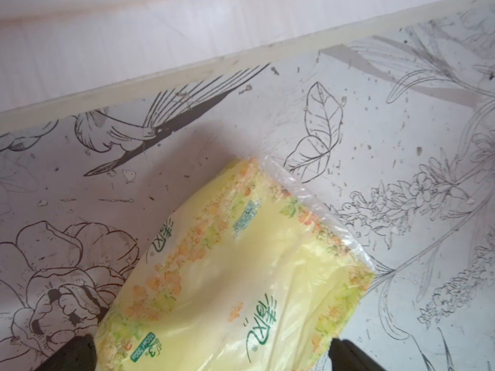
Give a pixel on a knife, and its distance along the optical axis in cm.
I don't see a knife.
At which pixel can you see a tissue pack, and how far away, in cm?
(235, 293), 12.2 cm
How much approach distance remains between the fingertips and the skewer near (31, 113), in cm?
I can't answer that: there isn't a skewer in the photo.
